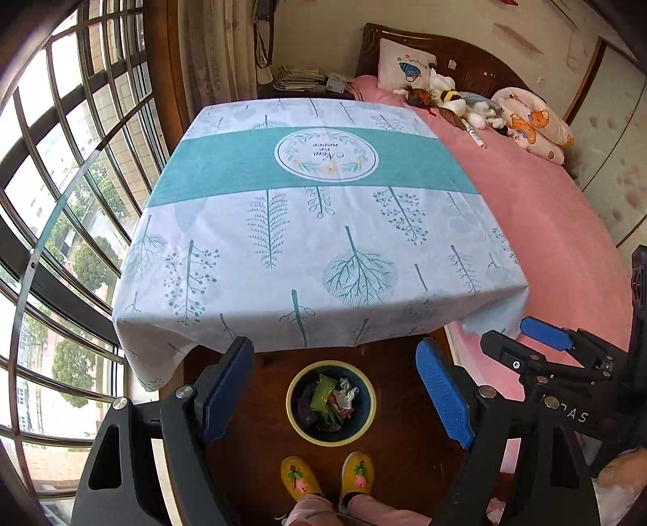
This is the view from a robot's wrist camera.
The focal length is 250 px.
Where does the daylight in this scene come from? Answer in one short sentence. Bright daylight comes in through the barred window on the left.
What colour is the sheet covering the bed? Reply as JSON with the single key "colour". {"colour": "pink"}
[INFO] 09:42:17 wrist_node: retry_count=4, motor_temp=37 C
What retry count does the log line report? 4 retries
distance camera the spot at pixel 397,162 roughly 47.6 cm
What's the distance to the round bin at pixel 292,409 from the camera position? roughly 60.3 cm
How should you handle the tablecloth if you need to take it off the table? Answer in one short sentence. Pinch it gently by an edge and lift it slowly so it doesn't snag or tear.
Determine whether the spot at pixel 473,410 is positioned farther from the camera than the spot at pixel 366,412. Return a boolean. false
